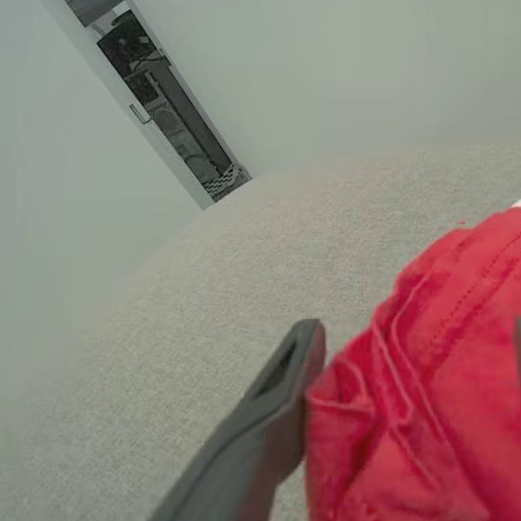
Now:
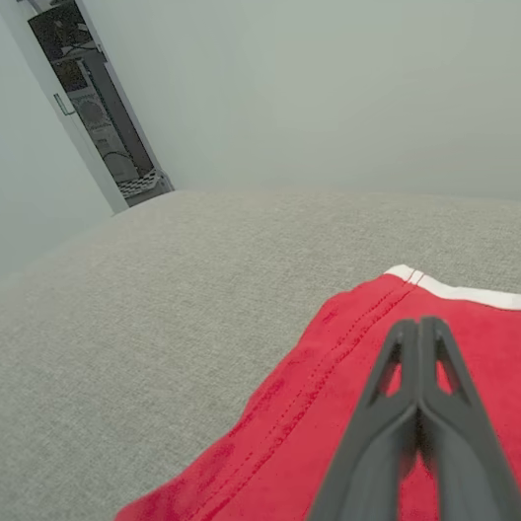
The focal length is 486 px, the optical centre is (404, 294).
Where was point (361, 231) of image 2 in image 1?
[454, 183]
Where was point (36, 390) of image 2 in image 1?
[160, 390]
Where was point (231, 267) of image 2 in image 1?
[325, 243]
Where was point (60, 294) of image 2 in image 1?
[167, 294]
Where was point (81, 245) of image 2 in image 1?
[178, 245]
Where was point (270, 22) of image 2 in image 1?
out of view
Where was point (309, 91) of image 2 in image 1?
[368, 52]
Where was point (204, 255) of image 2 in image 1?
[296, 235]
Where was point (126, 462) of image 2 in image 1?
hidden
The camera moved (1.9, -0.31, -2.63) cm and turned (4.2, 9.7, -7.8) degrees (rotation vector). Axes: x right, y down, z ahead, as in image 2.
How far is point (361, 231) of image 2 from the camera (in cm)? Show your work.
In image 1: (454, 183)
Lens distortion: small
Corrected for the turn = (454, 183) rotated by (-4.2, -9.7, 7.8) degrees = (384, 222)
Parallax in x = 384 - 361 = 23 px
Pixels from centre = 384 - 404 = -20 px
Depth = (focal length * move right - pixels from centre * move ahead) / parallax = (486 * 1.9 - (-20) * (-2.63)) / 23 = (923.4 - 52.6) / 23 = 870.8 / 23 = 37.9 cm
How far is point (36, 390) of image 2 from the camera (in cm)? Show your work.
In image 1: (160, 390)
Lens distortion: too large to triangulate
Depth by eye ≈ 29.2 cm
